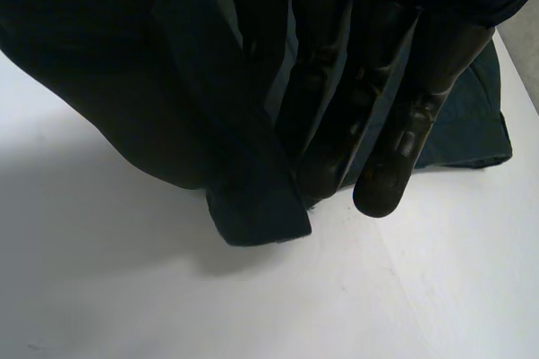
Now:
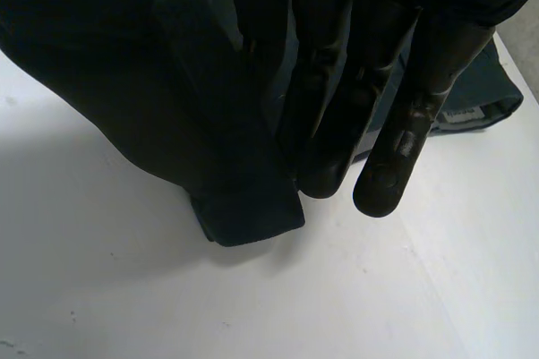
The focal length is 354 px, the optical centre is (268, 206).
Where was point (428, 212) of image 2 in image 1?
[412, 235]
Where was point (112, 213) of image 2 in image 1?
[121, 240]
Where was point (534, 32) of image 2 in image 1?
out of view
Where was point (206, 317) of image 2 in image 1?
[198, 332]
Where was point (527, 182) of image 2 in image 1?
[518, 202]
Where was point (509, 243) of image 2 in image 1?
[492, 264]
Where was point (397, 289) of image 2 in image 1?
[374, 308]
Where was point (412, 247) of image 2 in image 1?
[393, 268]
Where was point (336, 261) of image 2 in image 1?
[318, 282]
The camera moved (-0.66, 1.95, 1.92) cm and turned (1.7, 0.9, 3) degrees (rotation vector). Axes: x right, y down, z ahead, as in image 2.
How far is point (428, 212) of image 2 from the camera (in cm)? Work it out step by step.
Same point in image 1: (412, 235)
Lens distortion: small
Without the rotation = (412, 235) rotated by (-1.7, -0.9, -3) degrees = (408, 238)
Disparity in y = 238 − 212 = 26 px
Pixels from centre = 238 − 206 = 32 px
Depth = (focal length × move down − pixels from centre × move ahead) / disparity = (354 × 1.95 − 32 × 1.92) / 26 = (690.3 − 61.44) / 26 = 628.86 / 26 = 24.2 cm
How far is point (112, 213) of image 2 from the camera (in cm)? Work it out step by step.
Same point in image 1: (121, 240)
Lens distortion: small
Without the rotation = (121, 240) rotated by (-1.7, -0.9, -3) degrees = (116, 259)
Disparity in y = 259 − 213 = 46 px
Pixels from centre = 259 − 206 = 53 px
Depth = (focal length × move down − pixels from centre × move ahead) / disparity = (354 × 1.95 − 53 × 1.92) / 46 = (690.3 − 101.76) / 46 = 588.54 / 46 = 12.8 cm
